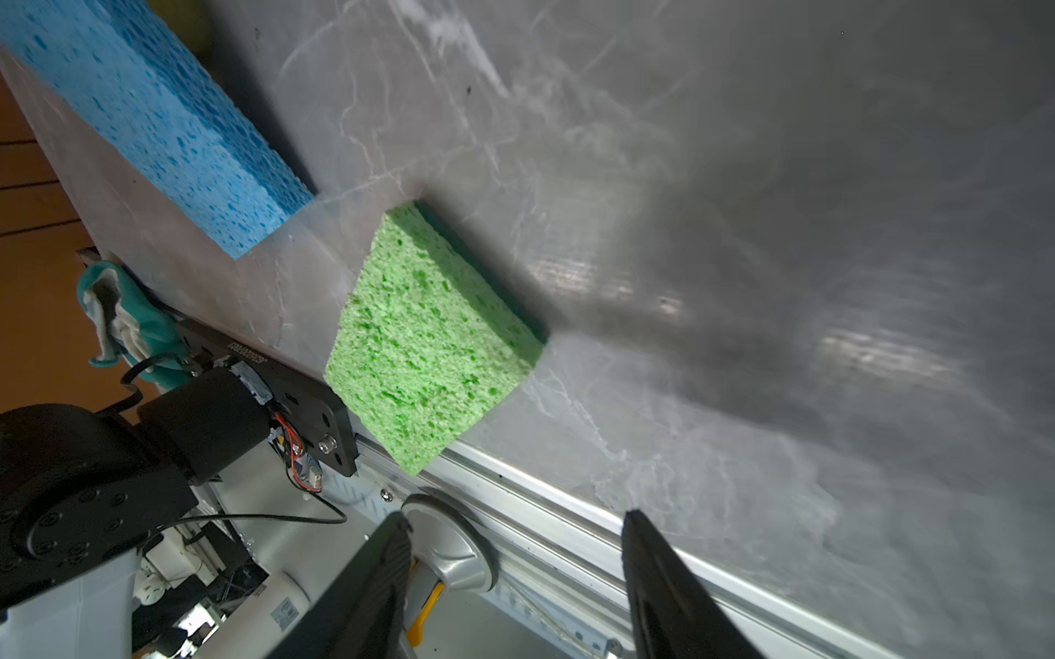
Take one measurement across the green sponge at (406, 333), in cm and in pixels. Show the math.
Actual span ≈ 6.9 cm
Opposite edges: (358, 280), (482, 416)
Apparent span = sqrt((482 - 358)^2 + (416 - 280)^2) = 184 px
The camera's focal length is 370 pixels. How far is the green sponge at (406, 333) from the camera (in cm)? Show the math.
Depth = focal length * actual span / apparent span = 370 * 6.9 / 184 = 13.9 cm
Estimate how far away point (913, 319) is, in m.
0.08
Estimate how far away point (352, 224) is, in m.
0.16
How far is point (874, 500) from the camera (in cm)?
10.4
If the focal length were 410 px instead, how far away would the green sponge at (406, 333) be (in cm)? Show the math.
Depth = focal length * actual span / apparent span = 410 * 6.9 / 184 = 15.4 cm
